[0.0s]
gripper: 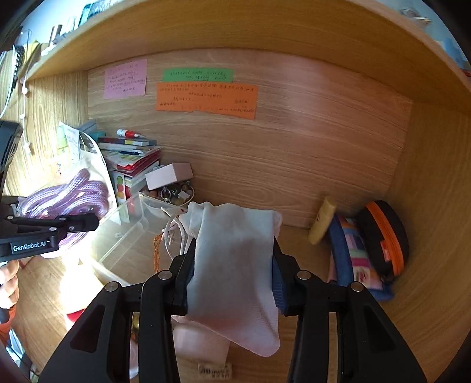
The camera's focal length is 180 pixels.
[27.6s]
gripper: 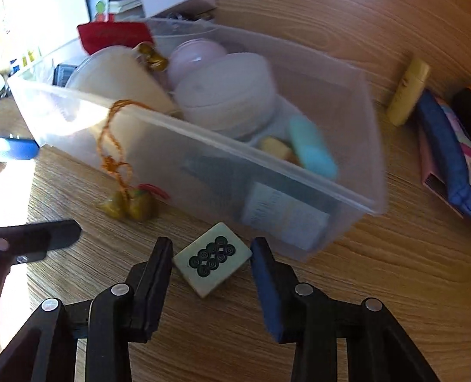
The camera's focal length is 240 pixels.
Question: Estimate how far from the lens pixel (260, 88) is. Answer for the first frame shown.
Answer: about 27 centimeters

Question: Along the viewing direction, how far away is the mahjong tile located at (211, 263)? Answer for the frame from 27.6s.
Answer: about 11 centimeters

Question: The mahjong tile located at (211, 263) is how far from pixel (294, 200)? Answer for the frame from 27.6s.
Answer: about 5 centimeters

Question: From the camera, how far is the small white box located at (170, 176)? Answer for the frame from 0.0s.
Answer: about 32 centimeters

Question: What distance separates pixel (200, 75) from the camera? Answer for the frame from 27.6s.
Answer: about 14 centimeters

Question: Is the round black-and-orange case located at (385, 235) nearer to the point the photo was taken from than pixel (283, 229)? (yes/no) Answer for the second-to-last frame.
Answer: yes

